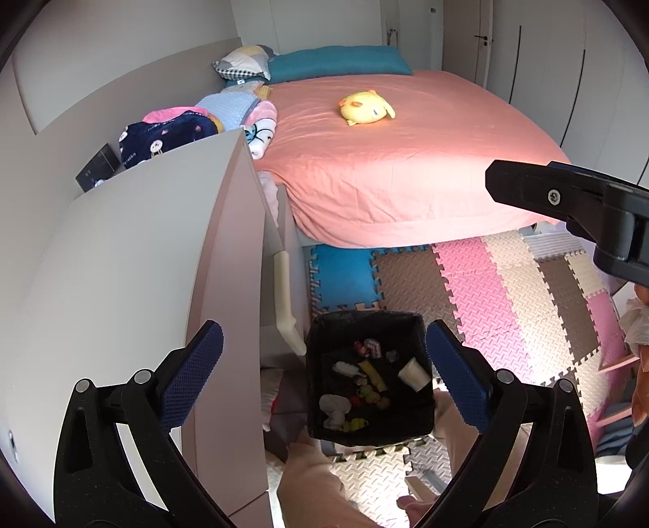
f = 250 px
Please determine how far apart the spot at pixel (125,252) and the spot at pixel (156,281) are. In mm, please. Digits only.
84
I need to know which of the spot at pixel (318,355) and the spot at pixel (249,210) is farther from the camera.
spot at pixel (318,355)
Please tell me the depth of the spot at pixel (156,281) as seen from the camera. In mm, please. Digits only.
184
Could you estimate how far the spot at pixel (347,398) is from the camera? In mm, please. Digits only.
728
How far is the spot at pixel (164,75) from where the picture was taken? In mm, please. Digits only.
692
